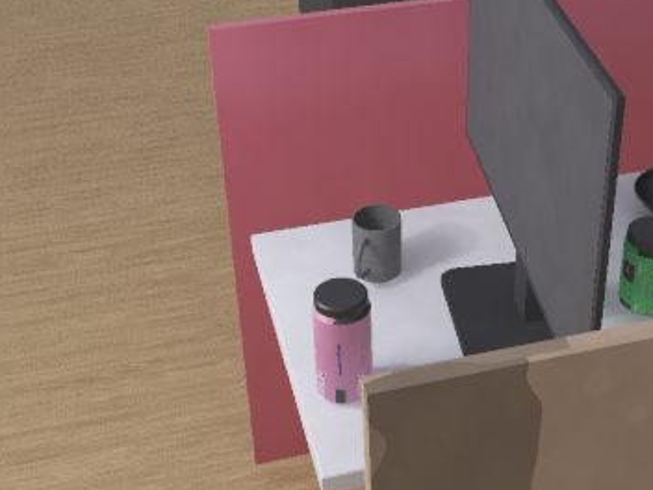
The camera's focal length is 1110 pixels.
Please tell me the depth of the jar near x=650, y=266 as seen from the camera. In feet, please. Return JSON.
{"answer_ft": 4.7}
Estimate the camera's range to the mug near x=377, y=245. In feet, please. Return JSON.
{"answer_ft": 5.0}
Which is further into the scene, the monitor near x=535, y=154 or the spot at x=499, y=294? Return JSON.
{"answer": "spot at x=499, y=294"}
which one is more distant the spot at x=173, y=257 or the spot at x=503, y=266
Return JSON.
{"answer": "spot at x=173, y=257"}
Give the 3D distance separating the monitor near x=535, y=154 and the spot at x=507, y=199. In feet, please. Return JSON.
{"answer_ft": 0.6}
